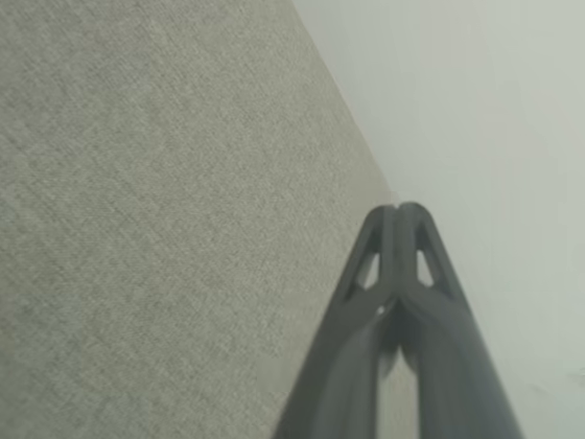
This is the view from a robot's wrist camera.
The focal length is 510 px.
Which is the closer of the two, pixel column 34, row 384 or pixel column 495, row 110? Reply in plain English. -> Checking pixel column 34, row 384 against pixel column 495, row 110, the one with less depth is pixel column 34, row 384.
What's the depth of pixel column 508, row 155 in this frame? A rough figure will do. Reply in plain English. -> Pixel column 508, row 155 appears at a camera distance of 620 mm.
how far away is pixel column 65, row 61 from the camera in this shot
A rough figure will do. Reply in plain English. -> The estimated depth of pixel column 65, row 61 from the camera is 204 mm.
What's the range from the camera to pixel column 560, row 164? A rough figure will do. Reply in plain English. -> Along the camera's viewing axis, pixel column 560, row 164 is 606 mm out.
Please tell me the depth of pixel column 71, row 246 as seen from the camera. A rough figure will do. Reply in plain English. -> The distance between the camera and pixel column 71, row 246 comes out to 191 mm.
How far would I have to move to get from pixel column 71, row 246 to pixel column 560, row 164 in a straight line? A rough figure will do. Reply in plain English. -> A straight line from pixel column 71, row 246 to pixel column 560, row 164 would be 590 mm long.
